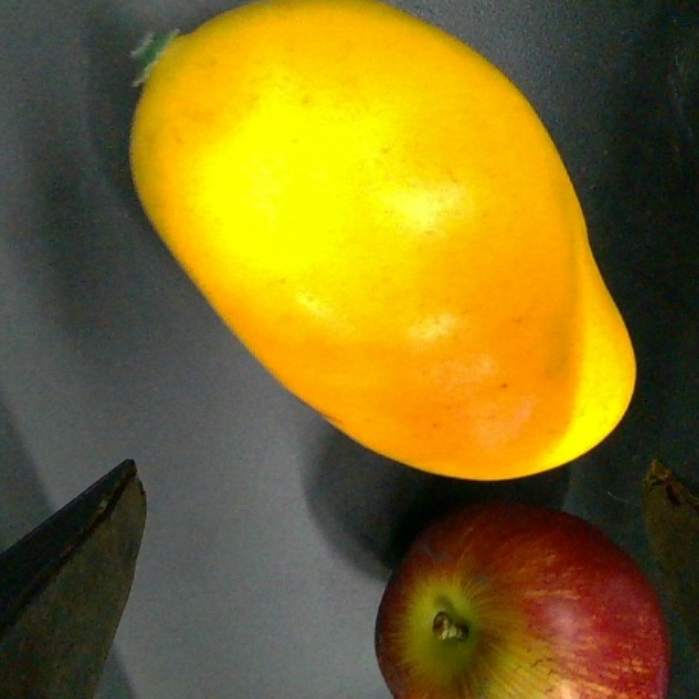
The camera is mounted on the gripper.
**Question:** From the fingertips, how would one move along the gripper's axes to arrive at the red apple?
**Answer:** 3.4 cm to the right, 4.9 cm down, 1.0 cm forward

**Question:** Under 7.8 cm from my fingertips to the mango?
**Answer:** yes

